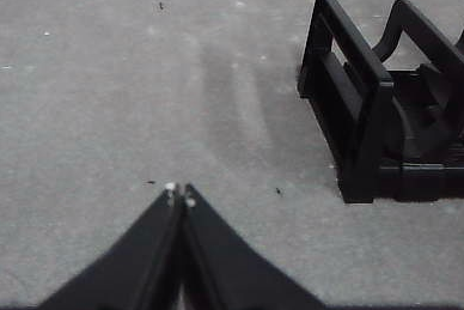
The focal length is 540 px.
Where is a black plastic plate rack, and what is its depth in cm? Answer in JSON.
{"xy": [443, 128], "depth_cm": 30.0}
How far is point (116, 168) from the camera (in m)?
0.318
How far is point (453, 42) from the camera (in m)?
0.485
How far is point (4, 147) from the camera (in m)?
0.328
